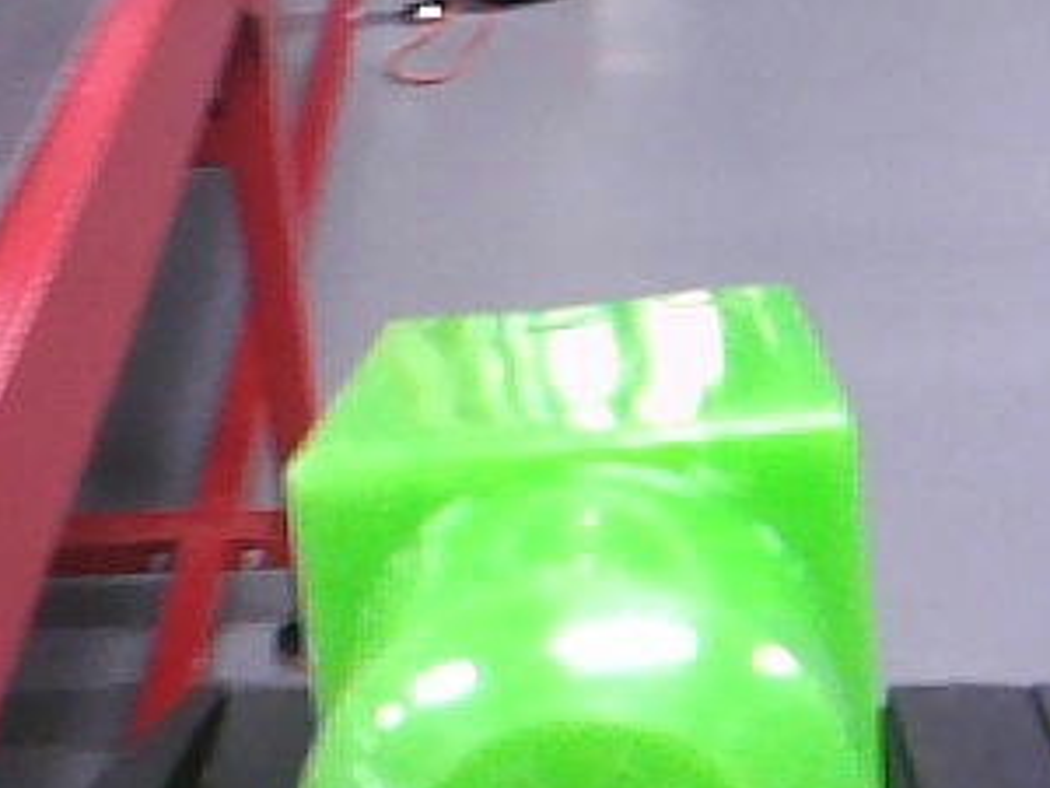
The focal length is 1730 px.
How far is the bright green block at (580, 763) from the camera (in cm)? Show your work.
Real size ≈ 3.1 cm
Edge pixels: (305, 777), (878, 749)
Size in pixels = √((878 − 305)² + (777 − 749)²) = 574 px
Distance from the camera = focal length × real size ÷ size in pixels = 1730 × 3.1 ÷ 574 = 9.3 cm
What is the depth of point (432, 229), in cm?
219.8
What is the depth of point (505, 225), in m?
2.203
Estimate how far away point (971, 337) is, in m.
1.993
